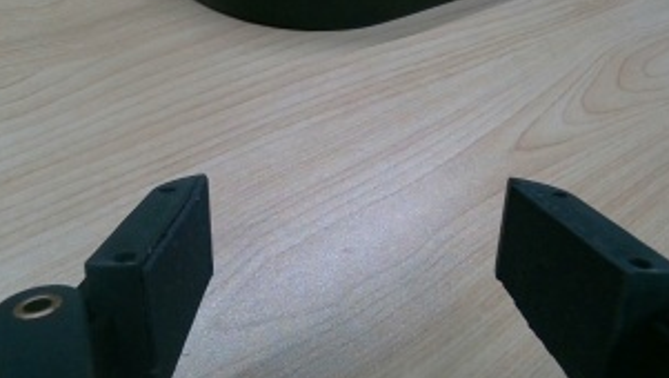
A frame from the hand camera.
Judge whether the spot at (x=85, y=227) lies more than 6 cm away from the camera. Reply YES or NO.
YES
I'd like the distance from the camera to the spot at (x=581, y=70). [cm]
approximately 22.8 cm
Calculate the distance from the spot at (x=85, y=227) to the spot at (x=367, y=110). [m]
approximately 0.109 m
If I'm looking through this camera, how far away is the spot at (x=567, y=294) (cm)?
approximately 8.1 cm
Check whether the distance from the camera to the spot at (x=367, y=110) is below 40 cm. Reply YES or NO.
YES
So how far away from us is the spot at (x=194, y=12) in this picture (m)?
approximately 0.221 m
